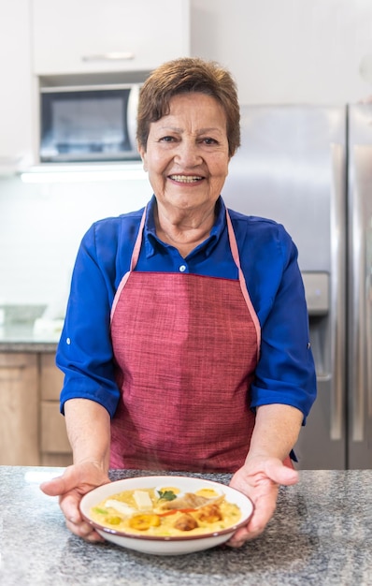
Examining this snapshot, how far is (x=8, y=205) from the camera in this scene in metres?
3.23

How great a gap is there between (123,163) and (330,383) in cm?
120

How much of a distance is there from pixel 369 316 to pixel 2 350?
4.51 ft

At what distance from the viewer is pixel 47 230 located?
321cm

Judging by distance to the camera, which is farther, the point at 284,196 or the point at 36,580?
the point at 284,196

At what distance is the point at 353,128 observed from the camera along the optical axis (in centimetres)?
242

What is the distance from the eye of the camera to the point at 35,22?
278cm

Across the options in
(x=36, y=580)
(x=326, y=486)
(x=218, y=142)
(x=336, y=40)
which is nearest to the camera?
(x=36, y=580)

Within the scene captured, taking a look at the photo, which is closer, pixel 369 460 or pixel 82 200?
pixel 369 460

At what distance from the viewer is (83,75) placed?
280 centimetres

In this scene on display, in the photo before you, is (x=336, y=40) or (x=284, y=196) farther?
(x=336, y=40)

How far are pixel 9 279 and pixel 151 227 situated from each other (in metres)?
2.02

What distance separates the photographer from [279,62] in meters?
3.11

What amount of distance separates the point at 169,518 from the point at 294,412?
1.43ft

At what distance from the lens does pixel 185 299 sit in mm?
1313

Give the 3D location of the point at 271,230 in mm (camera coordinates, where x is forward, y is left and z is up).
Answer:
(1397, -177, 129)

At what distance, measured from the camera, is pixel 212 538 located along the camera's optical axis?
2.52ft

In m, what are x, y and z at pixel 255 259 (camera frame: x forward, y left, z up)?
(1.36, -0.14, 0.07)

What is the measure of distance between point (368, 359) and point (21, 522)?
1.72 m

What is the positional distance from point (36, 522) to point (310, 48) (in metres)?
2.70

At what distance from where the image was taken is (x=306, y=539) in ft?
2.86

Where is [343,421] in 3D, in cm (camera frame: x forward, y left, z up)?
(244, -57, -46)

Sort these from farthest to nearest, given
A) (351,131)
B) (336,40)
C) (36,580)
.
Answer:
(336,40), (351,131), (36,580)
